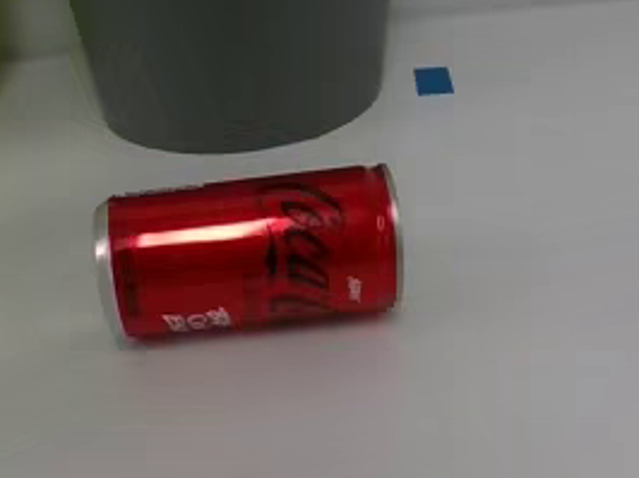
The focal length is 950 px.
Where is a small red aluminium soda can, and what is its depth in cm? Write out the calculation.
Location: (267, 251)
Edge pixels: (100, 271), (398, 235)
Size in the image = sqrt((398 - 100)**2 + (271 - 235)**2) = 300 px
Physical size ~ 10.2 cm
Distance from the camera = focal length * physical size / size in the image = 950 * 10.2 / 300 = 32.3 cm
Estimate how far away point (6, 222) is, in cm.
44.7
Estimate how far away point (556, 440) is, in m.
0.288
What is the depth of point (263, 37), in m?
0.438
